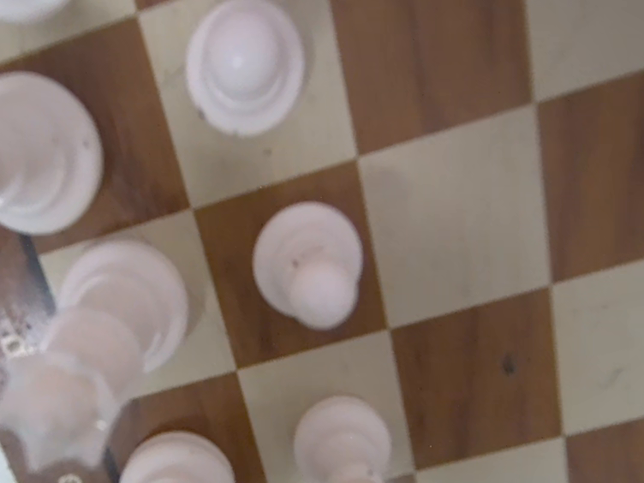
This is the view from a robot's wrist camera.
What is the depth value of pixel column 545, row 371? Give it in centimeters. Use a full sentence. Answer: The distance from the camera to pixel column 545, row 371 is 10.0 cm.
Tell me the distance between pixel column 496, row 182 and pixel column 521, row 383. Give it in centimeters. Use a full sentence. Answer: From pixel column 496, row 182 to pixel column 521, row 383 it is 3.1 cm.
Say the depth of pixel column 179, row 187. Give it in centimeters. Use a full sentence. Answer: In this image, the depth of pixel column 179, row 187 is roughly 8.6 cm.
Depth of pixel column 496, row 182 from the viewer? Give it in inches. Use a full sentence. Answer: Seen from the camera, pixel column 496, row 182 lies at a depth of 3.7 in.
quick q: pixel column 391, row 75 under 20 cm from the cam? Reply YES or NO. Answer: YES.
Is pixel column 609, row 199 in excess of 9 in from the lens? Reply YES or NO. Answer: NO.
